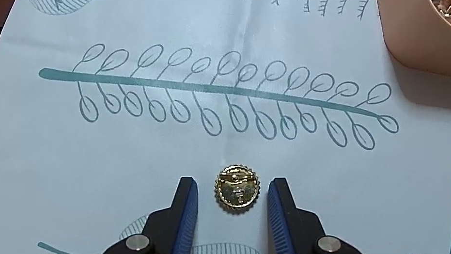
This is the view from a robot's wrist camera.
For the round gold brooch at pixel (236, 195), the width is 2.0 cm.
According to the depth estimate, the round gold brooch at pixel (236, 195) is 12.7 cm from the camera.
